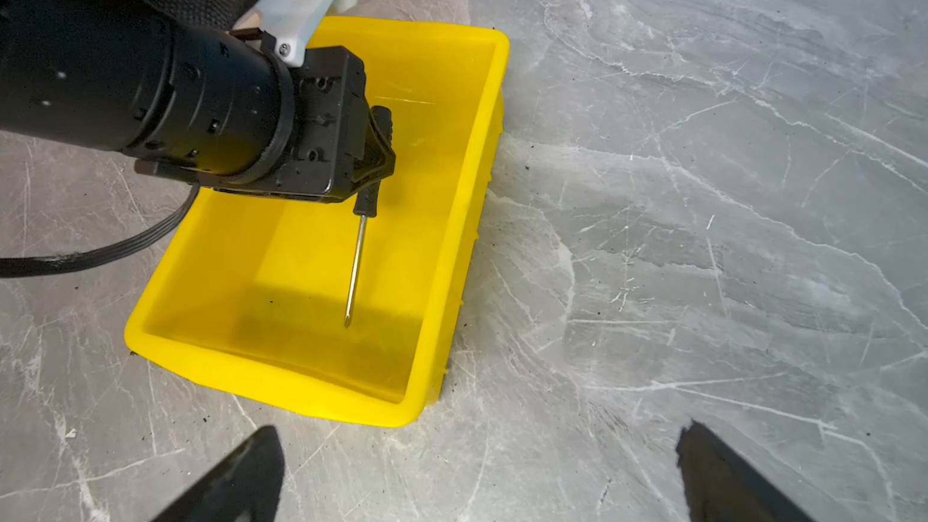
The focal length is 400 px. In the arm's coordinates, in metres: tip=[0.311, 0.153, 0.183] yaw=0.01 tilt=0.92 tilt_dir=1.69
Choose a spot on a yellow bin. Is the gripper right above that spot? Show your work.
Yellow bin: pixel (237, 315)
Spot straight below the gripper: (518, 429)
Gap right in the picture ≈ -0.199 m
Gap up in the picture ≈ 0.070 m
Picture right, in the arm's axes = (cos(yaw), sin(yaw)) = (cos(0.01), sin(0.01)) = (1.000, 0.010)
Picture up, in the arm's axes = (-sin(yaw), cos(yaw)) = (-0.010, 1.000)
Move = gap right · picture right + gap up · picture up = -0.199 · (1.000, 0.010) + 0.070 · (-0.010, 1.000) = (-0.200, 0.068) m
Goal = tip + move = (0.311, 0.153) + (-0.200, 0.068) = (0.111, 0.221) m
Distance to move = √((-0.200)² + 0.068²) = 0.211 m
Lined up (within 0.02 m)? 0.211 ≥ 0.02, so no
